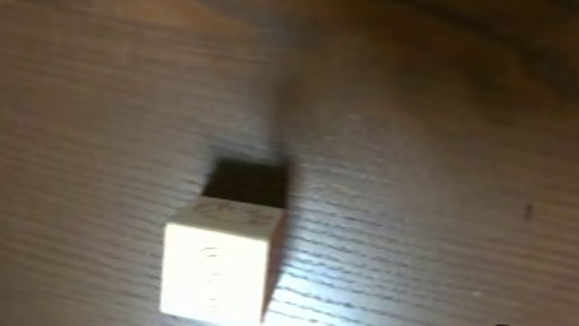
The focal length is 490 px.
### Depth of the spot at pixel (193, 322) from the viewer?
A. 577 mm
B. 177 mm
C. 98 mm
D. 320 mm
B.

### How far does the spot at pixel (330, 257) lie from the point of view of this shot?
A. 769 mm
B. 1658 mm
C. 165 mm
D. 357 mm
C.

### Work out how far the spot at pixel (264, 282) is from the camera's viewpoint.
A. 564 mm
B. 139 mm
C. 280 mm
B.

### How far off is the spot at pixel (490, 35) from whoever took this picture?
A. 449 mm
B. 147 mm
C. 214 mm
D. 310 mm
B.

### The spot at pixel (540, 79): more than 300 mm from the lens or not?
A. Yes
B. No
B.

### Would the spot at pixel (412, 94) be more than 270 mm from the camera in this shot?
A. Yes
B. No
B.

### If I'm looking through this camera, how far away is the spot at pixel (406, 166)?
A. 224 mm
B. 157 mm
B.

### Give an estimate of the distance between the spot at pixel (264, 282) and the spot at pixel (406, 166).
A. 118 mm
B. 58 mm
B.

